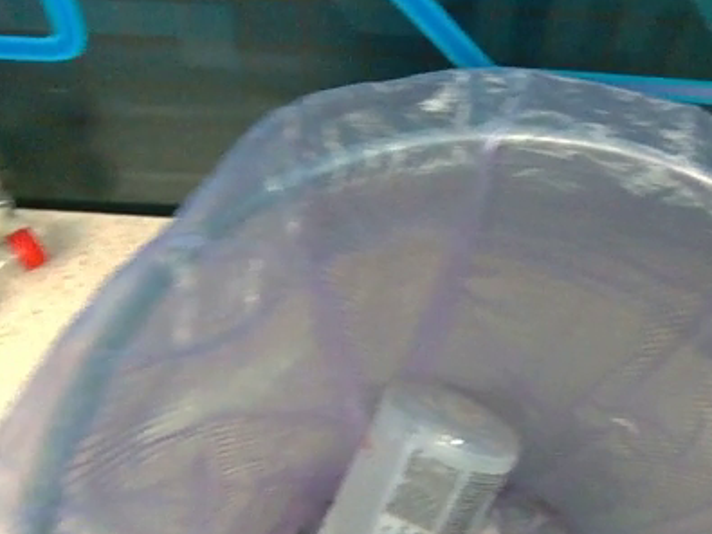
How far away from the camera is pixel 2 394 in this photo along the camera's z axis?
19.20 inches

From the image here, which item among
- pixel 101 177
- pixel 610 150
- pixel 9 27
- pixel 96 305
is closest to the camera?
pixel 96 305

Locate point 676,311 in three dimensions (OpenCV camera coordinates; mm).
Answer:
(117, 16, 252)

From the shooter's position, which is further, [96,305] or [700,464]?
[700,464]

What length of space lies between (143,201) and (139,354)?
1.376 ft

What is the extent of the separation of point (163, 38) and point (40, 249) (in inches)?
7.04

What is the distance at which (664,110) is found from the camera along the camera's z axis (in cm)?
23.0

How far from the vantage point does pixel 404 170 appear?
0.732 feet

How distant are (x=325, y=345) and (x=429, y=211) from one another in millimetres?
60

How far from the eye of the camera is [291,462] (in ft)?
1.085

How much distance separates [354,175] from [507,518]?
0.293 m

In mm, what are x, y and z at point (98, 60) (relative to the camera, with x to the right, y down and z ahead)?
(-168, -134, 474)

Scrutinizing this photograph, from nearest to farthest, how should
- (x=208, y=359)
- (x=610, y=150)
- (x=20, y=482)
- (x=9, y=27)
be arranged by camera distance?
(x=20, y=482)
(x=208, y=359)
(x=610, y=150)
(x=9, y=27)

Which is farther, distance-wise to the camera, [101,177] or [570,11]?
[101,177]

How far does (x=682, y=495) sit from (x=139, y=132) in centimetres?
42.1

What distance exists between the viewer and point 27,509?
0.157 metres

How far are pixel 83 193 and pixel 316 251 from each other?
0.417 metres

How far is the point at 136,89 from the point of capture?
19.29 inches

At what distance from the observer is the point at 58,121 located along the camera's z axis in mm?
517

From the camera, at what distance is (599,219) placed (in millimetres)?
234

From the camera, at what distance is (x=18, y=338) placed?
0.515 metres

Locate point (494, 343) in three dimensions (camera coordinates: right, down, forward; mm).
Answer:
(61, 34, 306)

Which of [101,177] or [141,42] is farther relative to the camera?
[101,177]
